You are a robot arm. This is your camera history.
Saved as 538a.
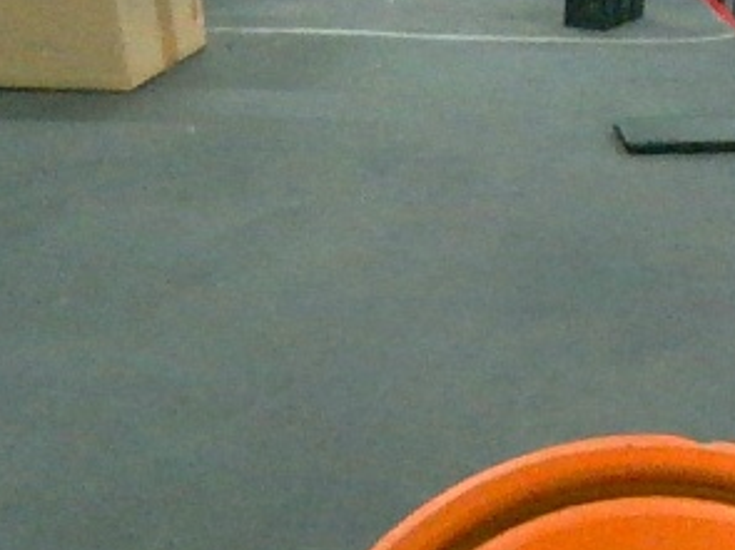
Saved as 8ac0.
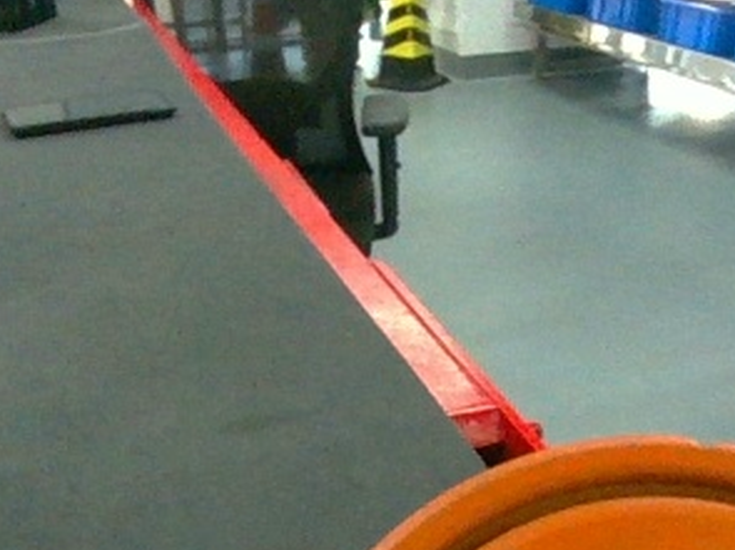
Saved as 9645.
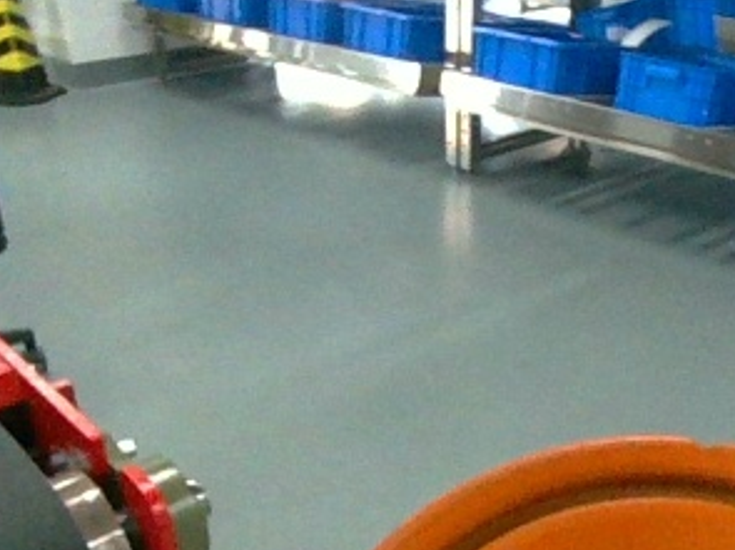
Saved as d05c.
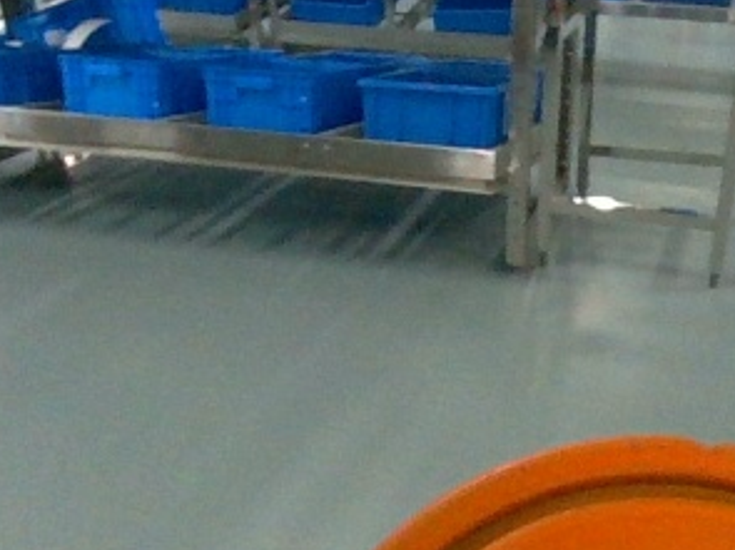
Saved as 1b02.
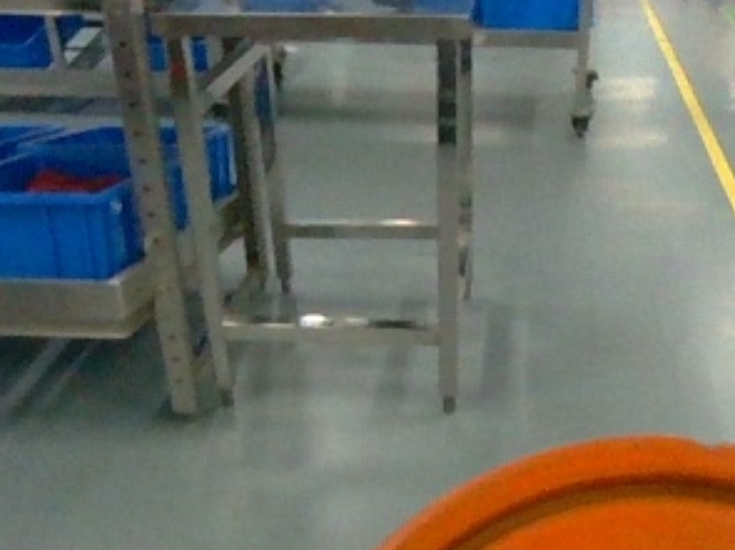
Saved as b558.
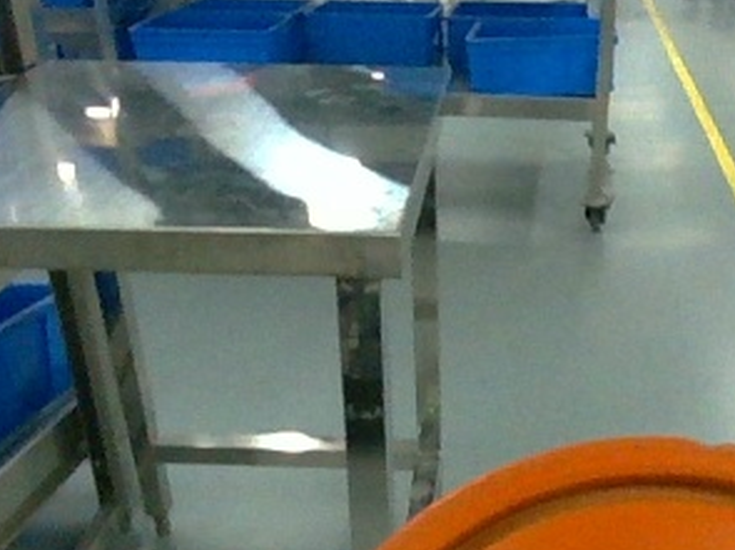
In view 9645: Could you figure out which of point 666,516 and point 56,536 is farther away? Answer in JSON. {"estimate": "point 56,536"}
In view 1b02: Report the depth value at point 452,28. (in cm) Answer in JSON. {"estimate_cm": 174.3}
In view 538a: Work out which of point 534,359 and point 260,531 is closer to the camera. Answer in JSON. {"estimate": "point 260,531"}
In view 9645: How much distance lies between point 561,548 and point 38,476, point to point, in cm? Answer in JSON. {"estimate_cm": 49.7}
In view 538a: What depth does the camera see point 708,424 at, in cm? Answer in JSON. {"estimate_cm": 54.3}
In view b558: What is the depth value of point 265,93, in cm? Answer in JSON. {"estimate_cm": 125.2}
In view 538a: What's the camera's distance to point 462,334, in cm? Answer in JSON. {"estimate_cm": 65.4}
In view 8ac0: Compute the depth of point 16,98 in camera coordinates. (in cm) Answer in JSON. {"estimate_cm": 125.0}
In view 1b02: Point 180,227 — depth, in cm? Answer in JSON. {"estimate_cm": 220.0}
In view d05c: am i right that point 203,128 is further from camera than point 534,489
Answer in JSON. {"estimate": true}
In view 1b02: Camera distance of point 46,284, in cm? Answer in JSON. {"estimate_cm": 182.7}
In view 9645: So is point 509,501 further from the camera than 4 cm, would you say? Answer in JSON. {"estimate": true}
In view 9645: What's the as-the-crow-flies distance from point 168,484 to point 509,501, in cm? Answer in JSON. {"estimate_cm": 49.3}
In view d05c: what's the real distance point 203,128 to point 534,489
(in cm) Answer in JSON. {"estimate_cm": 273.3}
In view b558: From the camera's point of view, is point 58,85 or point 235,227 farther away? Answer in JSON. {"estimate": "point 58,85"}
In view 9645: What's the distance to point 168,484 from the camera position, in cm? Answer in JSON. {"estimate_cm": 53.7}
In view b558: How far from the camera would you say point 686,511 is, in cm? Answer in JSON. {"estimate_cm": 6.7}
